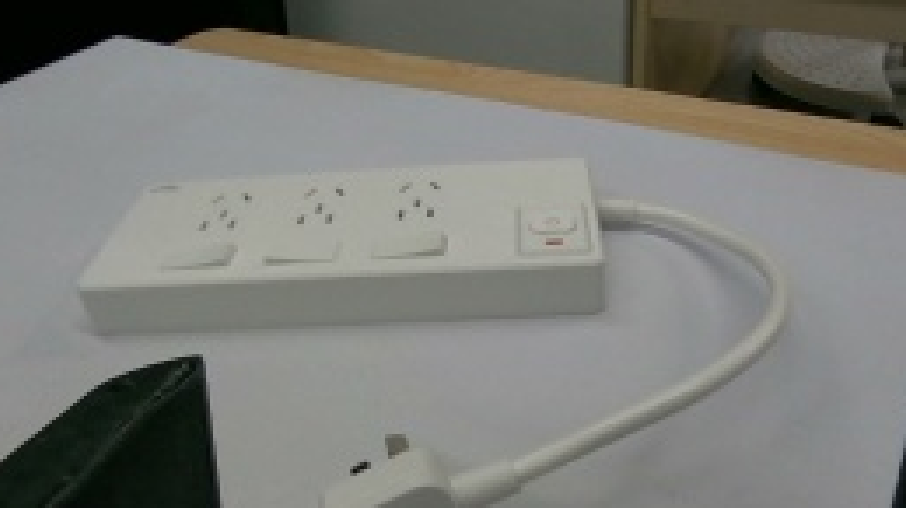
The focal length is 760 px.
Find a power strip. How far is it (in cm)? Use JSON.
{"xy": [463, 239], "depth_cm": 30.7}
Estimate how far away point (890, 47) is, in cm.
179.2
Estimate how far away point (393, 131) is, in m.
0.450
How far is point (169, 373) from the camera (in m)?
0.084
